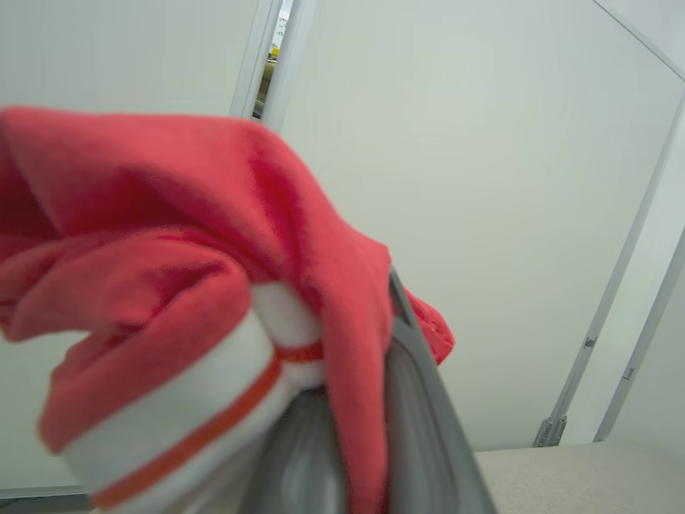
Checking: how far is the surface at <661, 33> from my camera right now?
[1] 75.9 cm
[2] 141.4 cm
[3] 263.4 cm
1
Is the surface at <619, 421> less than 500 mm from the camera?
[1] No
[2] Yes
1
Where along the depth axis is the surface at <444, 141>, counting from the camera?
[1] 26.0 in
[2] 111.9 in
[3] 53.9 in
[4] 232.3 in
1
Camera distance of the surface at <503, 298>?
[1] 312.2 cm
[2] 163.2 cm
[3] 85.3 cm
3
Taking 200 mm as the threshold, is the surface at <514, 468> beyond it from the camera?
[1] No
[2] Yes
2
